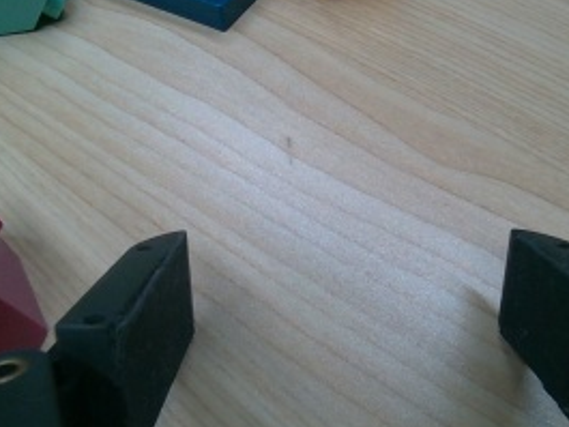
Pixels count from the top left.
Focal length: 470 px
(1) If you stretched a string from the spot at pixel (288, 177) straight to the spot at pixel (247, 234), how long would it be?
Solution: 2.0 centimetres
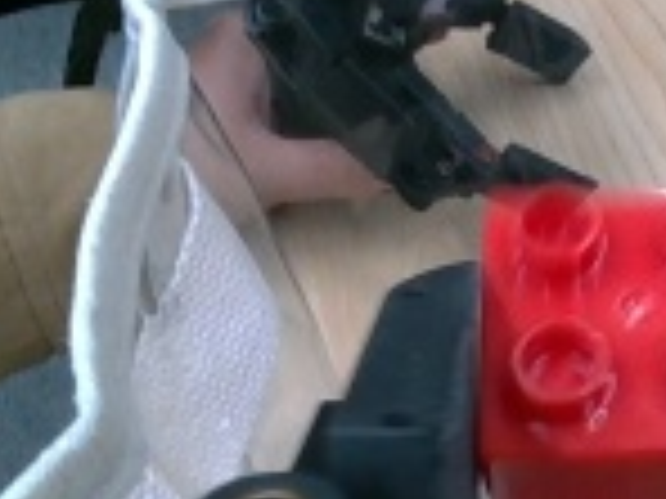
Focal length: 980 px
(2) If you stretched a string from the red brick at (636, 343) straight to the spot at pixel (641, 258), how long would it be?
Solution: 1.4 centimetres
